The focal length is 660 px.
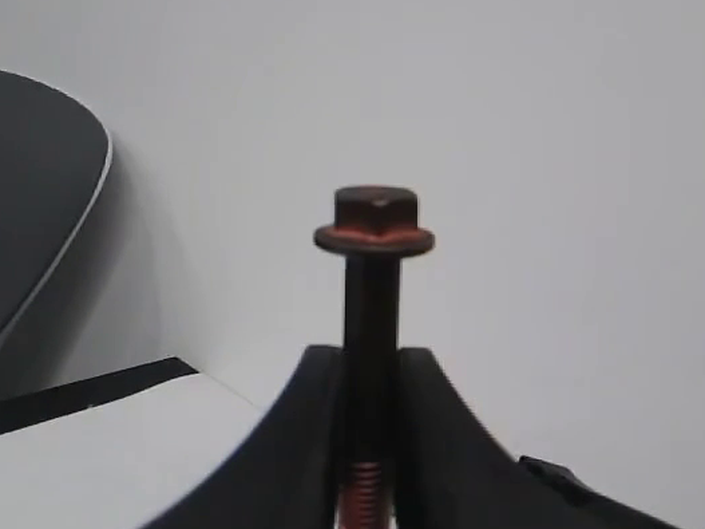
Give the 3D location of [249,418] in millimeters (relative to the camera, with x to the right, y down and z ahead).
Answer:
(-115, 171, 757)

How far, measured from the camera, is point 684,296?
52.6 centimetres

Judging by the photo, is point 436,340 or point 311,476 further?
point 436,340

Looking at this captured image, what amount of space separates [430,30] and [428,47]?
0.052 ft

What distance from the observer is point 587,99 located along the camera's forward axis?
0.542 m

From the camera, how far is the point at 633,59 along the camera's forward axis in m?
0.518

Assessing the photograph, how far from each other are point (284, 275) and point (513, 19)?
0.364 meters

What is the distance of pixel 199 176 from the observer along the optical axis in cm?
79.4

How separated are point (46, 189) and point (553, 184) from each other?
613 millimetres

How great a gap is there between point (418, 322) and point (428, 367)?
56.1 cm

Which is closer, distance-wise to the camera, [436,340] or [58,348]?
[436,340]

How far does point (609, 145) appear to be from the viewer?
0.538 metres

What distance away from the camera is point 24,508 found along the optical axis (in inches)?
21.19

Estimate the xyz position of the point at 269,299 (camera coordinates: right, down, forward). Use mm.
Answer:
(-95, 40, 766)

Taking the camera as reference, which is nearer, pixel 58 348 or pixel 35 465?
pixel 35 465

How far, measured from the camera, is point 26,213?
2.715 ft

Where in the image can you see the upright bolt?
(373, 260)

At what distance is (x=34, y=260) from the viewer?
2.627ft
